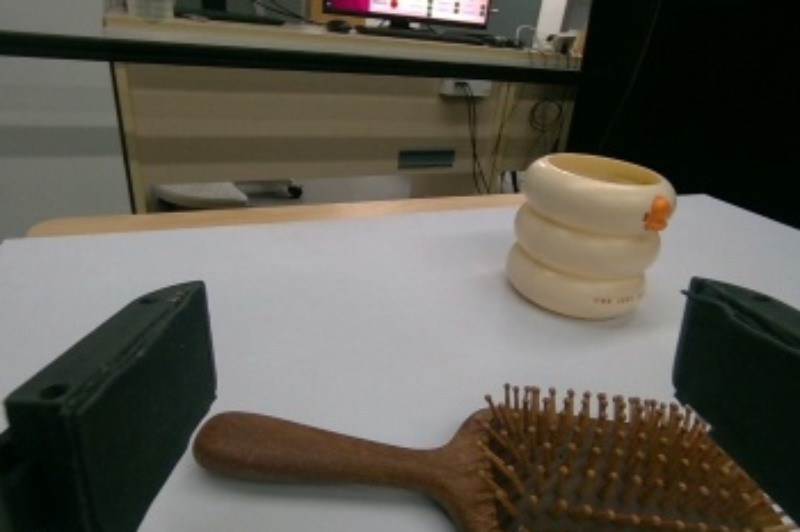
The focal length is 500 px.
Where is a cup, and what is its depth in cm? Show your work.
Position in the image: (590, 236)
Opposite edges: (515, 219), (657, 253)
Size in the image = √((657 - 515)² + (253 - 219)²) = 146 px
True size ≈ 9.8 cm
Distance = focal length × true size / size in the image = 500 × 9.8 / 146 = 33.6 cm
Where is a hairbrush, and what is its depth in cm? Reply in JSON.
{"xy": [501, 469], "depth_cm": 19.3}
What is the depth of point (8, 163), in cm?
116.7
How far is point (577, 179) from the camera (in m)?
0.321
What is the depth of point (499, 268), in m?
0.417
